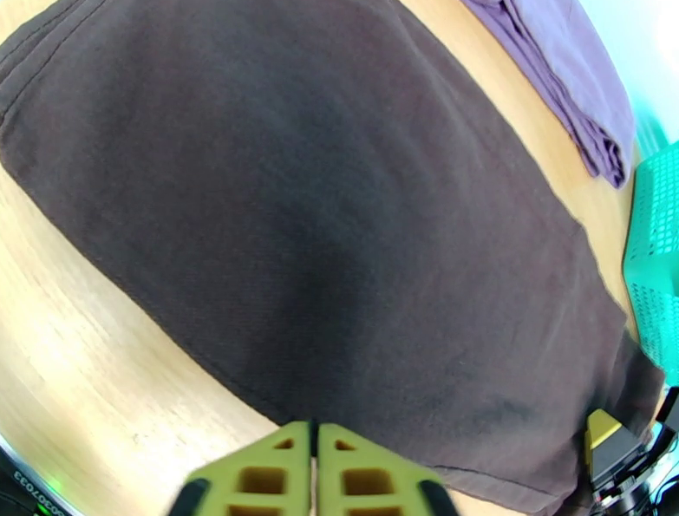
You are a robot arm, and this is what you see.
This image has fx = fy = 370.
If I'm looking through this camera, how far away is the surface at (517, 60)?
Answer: 0.230 m
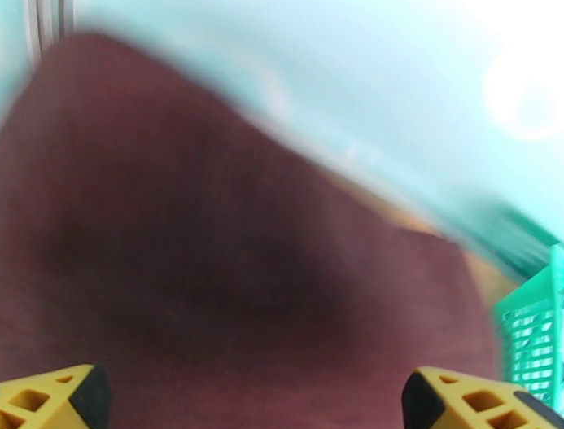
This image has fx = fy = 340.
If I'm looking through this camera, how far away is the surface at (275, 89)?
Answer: 0.286 m
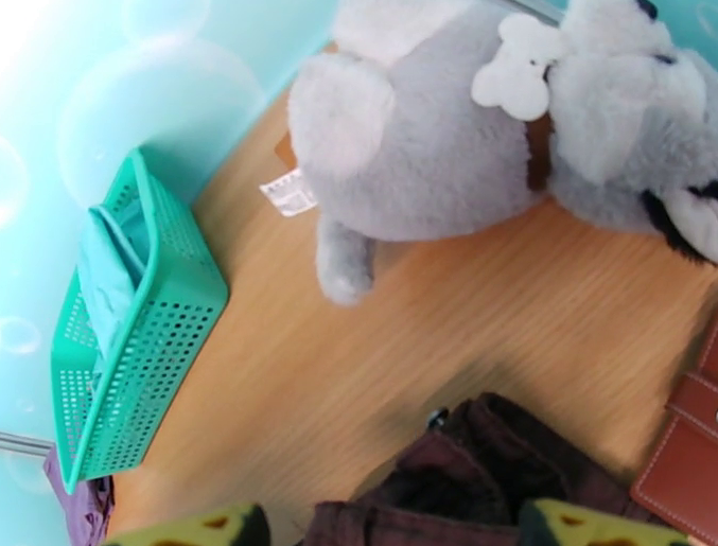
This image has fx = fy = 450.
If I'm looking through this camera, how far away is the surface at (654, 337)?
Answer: 0.179 m
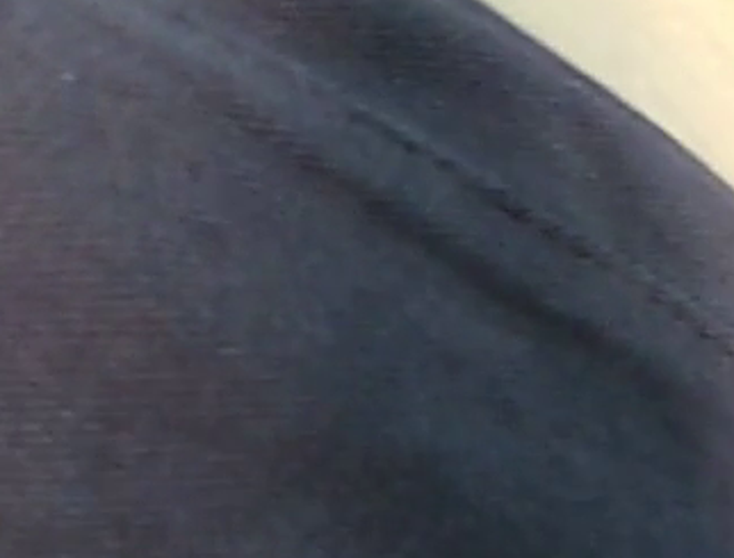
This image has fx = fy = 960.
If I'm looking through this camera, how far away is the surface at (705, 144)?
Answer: 0.147 m
